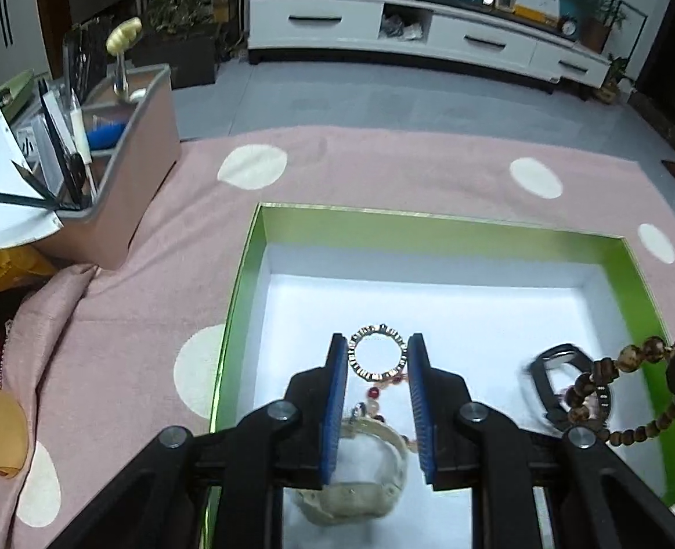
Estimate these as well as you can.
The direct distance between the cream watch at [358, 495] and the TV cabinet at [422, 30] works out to one thousand eight hundred thirty-one millimetres.
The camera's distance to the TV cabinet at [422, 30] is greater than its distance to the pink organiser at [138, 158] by one thousand one hundred thirty-four millimetres.
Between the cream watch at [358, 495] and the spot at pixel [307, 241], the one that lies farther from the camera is the spot at pixel [307, 241].
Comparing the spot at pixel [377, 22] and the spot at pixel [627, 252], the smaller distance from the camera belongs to the spot at pixel [627, 252].
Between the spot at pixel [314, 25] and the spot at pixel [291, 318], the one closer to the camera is the spot at pixel [291, 318].
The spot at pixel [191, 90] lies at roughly one thousand three hundred seventeen millimetres from the camera.
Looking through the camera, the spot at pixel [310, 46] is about one thousand three hundred ninety-four millimetres away.
